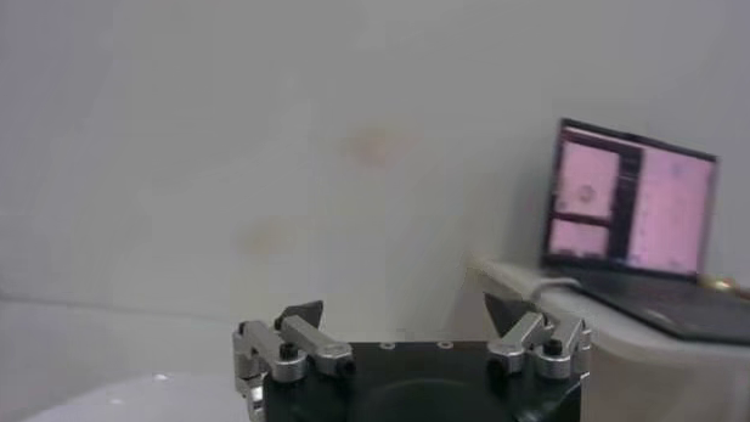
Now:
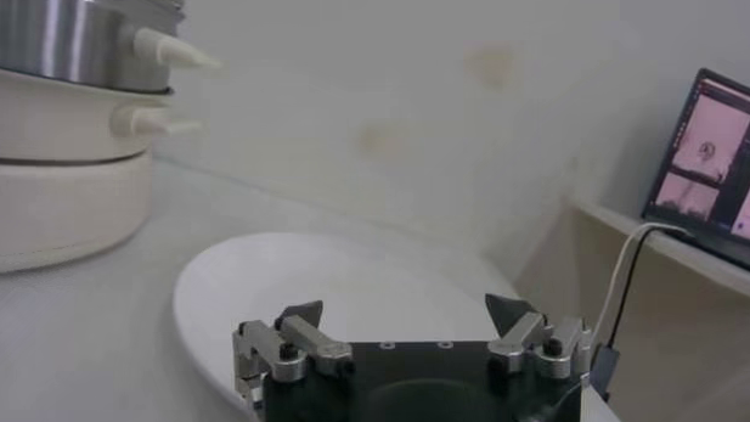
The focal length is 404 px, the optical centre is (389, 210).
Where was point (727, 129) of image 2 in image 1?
[599, 170]
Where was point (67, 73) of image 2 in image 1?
out of view
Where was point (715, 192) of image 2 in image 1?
[603, 230]
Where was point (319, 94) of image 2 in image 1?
[184, 200]
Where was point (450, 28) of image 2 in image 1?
[313, 114]
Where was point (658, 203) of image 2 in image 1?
[553, 251]
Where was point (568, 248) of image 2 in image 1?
[482, 309]
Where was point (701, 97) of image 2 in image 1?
[568, 144]
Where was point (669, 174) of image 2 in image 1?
[556, 221]
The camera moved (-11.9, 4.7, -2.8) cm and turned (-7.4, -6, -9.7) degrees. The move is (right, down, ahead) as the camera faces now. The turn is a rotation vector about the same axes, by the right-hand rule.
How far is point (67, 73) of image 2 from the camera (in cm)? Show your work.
Match in image 1: out of view, so can't triangulate
Depth by eye: about 26.8 cm
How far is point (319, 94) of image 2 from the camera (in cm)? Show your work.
Match in image 1: (184, 200)
Lens distortion: small
With the camera's turn undone = (184, 200) rotated by (7.4, 6, 9.7) degrees = (240, 119)
Parallax in x = 240 - 319 = -79 px
Pixels from centre = 240 - 389 = -149 px
Depth = (focal length * move right - pixels from centre * move ahead) / parallax = (404 * (-11.9) - (-149) * (-2.8)) / (-79) = (-4807.6 - 417.2) / (-79) = -5224.8 / (-79) = 66.1 cm
